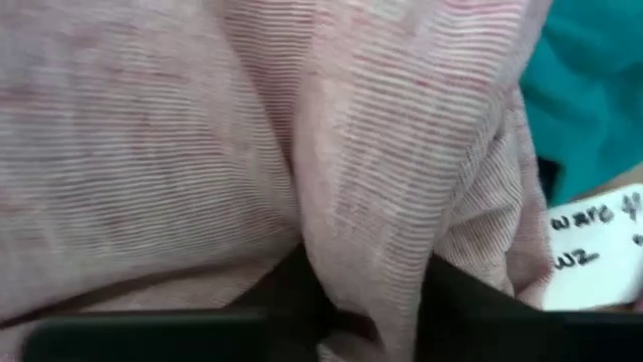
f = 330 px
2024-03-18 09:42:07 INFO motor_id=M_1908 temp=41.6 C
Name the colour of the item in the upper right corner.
It is teal.
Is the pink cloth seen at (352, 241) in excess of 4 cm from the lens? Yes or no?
yes
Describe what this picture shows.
A close-up of a pale pink, finely striped cloth bunched up by the dark gripper at the bottom edge, with a teal item and a white piece with black handwriting on the right.
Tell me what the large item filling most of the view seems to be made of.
It seems to be made of thin woven fabric.
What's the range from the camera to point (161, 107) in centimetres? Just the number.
7.0
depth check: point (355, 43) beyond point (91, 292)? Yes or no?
no
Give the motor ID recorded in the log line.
M_1908
